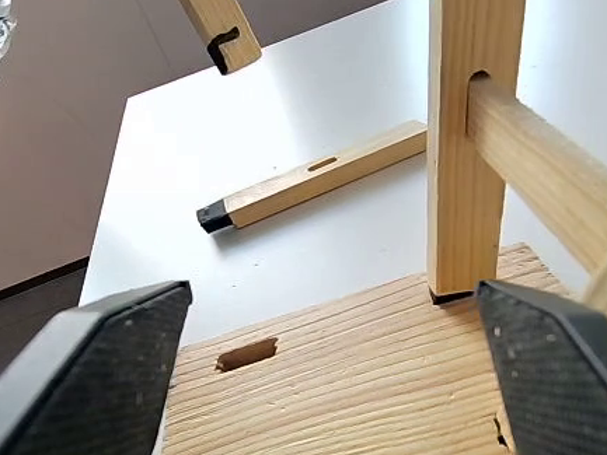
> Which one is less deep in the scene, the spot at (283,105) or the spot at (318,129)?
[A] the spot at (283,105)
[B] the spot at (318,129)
[B]
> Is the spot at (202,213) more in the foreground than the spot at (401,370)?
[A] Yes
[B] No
[B]
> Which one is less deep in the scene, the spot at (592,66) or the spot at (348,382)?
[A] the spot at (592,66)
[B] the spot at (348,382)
[B]
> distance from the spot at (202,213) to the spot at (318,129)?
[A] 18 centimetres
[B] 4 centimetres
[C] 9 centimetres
[A]
